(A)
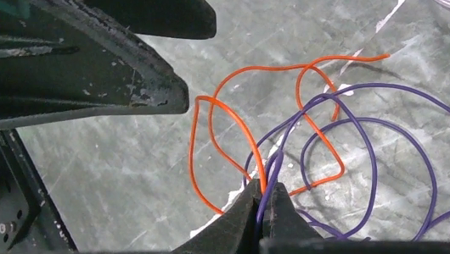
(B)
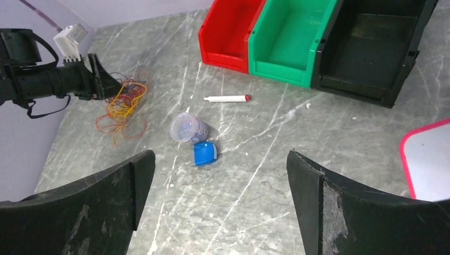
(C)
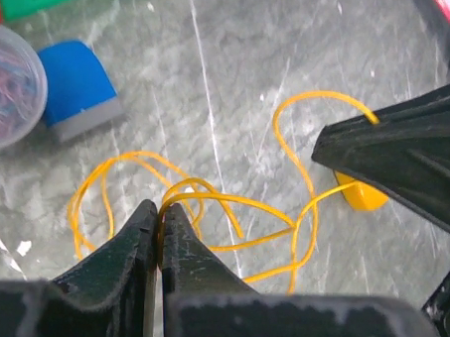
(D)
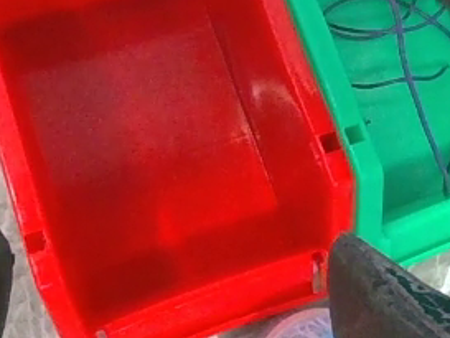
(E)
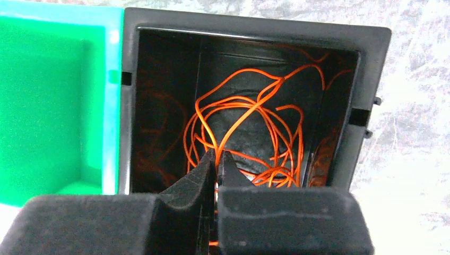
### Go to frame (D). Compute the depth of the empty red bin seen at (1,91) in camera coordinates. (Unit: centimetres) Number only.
25.1

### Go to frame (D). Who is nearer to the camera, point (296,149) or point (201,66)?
point (296,149)

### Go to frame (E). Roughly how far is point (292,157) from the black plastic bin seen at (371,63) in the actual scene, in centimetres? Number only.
9.9

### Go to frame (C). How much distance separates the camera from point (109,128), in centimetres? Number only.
26.8

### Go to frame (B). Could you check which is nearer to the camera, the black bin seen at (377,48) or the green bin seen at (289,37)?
black bin

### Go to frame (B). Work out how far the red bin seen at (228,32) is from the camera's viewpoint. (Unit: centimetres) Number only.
52.5

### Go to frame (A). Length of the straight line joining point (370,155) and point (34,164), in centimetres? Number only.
32.5

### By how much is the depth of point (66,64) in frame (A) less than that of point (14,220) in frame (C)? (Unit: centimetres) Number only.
11.5

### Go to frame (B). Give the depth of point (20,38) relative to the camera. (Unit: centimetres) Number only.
40.1

